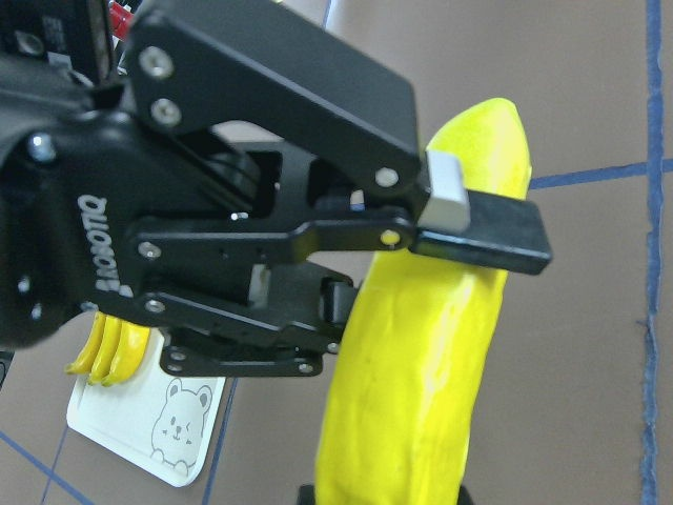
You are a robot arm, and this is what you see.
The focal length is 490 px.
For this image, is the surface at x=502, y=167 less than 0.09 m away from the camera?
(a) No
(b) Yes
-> a
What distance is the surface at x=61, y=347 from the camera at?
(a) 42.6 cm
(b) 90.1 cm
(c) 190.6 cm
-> b
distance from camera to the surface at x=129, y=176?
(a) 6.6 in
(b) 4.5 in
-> b
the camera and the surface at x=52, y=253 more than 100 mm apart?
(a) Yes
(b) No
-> a
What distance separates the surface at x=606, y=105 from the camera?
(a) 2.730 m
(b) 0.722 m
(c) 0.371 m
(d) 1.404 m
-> c
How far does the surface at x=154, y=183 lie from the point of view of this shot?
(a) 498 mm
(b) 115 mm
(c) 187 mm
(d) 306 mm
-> b
